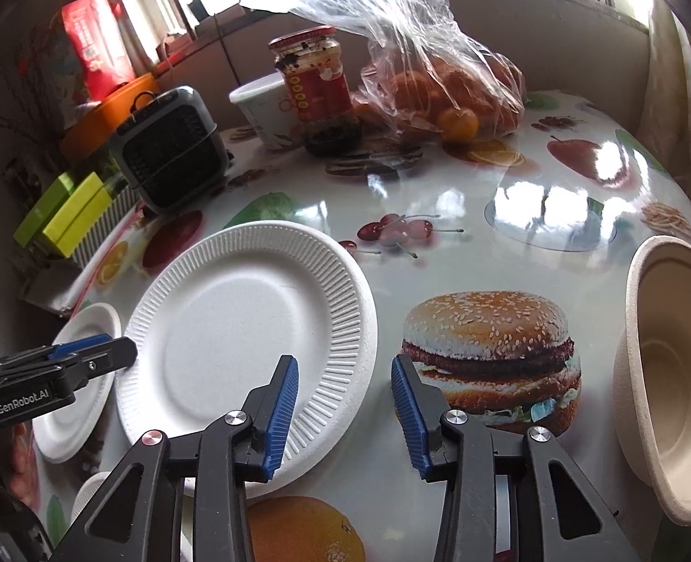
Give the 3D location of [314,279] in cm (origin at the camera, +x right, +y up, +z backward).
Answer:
(-1.8, 0.1, -16.6)

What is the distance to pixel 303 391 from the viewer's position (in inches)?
5.22

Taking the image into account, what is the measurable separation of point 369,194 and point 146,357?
20.3cm

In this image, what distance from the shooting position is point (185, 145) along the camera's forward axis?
0.834 ft

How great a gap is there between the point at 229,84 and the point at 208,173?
1.088 feet

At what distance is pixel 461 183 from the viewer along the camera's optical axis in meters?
0.203

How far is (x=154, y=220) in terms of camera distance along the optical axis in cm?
31.3

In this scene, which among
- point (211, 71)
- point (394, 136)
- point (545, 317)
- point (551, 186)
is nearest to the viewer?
point (545, 317)

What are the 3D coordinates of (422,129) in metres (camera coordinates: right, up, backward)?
(0.072, 0.142, -0.237)

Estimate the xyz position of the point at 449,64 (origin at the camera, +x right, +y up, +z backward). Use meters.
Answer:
(0.100, 0.209, -0.207)

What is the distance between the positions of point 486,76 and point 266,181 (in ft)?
0.825

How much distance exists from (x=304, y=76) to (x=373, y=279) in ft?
0.649

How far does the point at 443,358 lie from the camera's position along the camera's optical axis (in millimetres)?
126

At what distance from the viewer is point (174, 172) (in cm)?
26.3

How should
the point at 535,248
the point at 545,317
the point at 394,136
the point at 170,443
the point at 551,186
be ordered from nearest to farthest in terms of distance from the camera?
the point at 170,443 < the point at 545,317 < the point at 535,248 < the point at 551,186 < the point at 394,136

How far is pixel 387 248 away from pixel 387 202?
4.7 cm

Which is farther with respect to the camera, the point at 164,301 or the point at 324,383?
the point at 164,301

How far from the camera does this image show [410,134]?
0.249 metres

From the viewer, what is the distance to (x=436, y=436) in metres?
0.069

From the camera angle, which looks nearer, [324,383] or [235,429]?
[235,429]

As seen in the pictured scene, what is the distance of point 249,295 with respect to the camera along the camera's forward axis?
0.584 ft

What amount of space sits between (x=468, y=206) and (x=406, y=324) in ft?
0.335

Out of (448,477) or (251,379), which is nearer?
(448,477)
